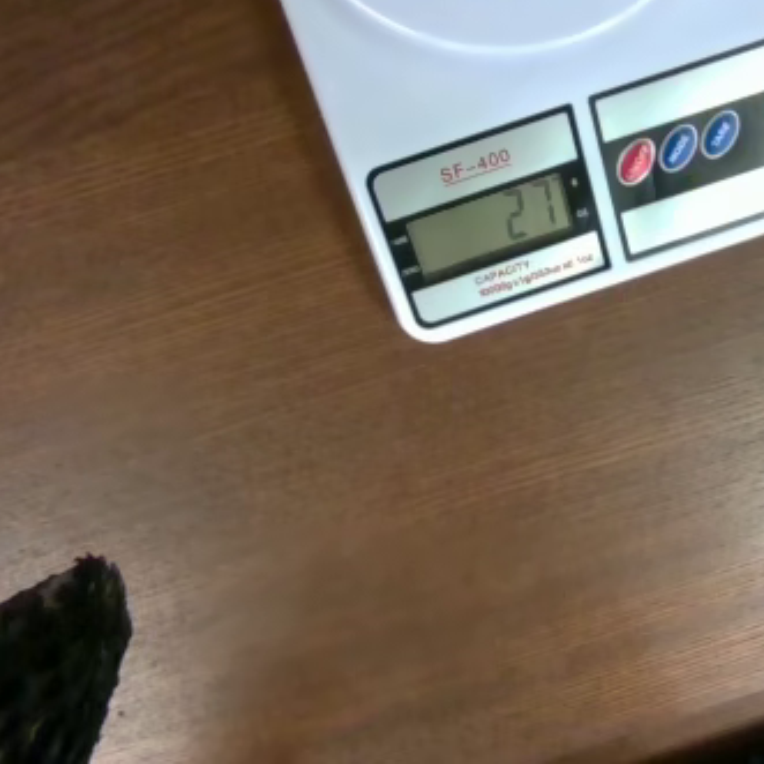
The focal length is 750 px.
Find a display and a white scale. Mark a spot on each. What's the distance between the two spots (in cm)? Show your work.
Display: pixel (513, 218), depth: about 24.4 cm
White scale: pixel (568, 114), depth: about 23.4 cm
Gap in the image plane: about 3.5 cm
Depth gap = 24.4 - 23.4 = 1.0 cm
Straight-line distance = sqrt(gap in the image plane^2 + depth gap^2) = sqrt(3.5^2 + 1.0^2) = 3.6 cm
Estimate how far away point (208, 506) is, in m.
0.28
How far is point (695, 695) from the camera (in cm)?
32.3
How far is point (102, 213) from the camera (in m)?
0.25
